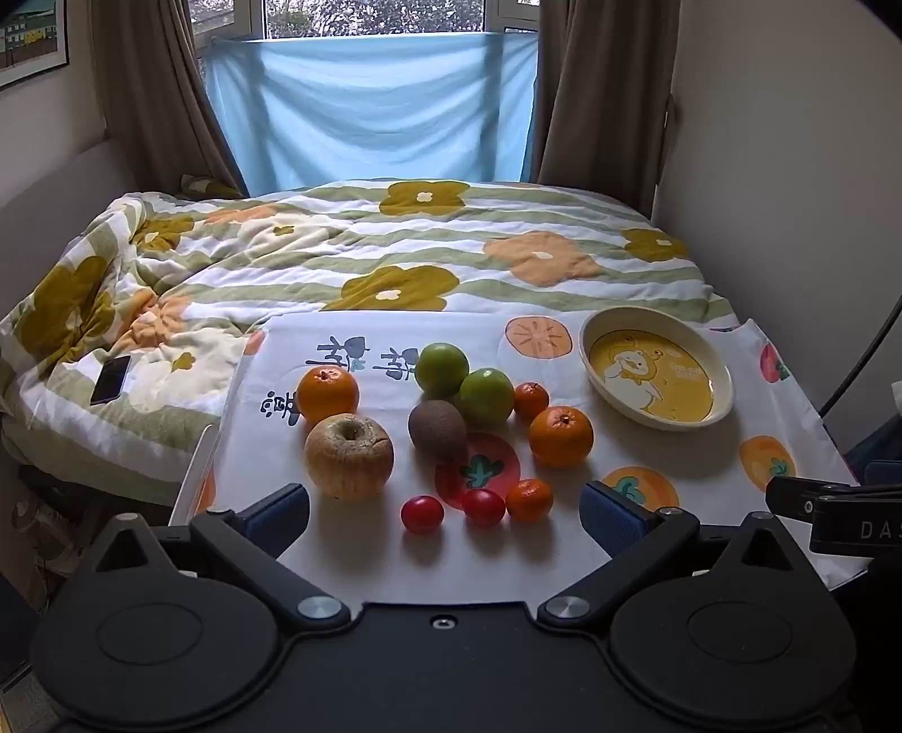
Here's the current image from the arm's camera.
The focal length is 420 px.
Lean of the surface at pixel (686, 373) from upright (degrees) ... 86
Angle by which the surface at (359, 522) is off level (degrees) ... 0
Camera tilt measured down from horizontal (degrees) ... 44
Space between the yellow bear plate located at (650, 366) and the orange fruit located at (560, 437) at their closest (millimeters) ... 48
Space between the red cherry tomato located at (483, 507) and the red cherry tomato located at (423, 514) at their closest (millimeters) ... 17
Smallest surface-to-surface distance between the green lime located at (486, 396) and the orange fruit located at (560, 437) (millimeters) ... 29
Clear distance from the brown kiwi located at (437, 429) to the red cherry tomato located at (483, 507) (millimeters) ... 34
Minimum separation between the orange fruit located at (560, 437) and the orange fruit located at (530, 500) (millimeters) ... 27
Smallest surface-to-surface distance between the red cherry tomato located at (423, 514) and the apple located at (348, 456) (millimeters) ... 21
